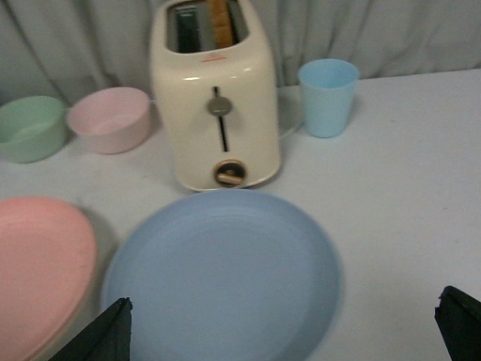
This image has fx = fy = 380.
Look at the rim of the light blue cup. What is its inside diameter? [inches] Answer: 3
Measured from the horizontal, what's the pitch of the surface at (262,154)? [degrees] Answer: 86
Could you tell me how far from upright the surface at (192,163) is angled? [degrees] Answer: 2
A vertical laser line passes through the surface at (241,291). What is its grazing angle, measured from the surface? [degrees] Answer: 89
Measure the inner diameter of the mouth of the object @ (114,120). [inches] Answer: 4
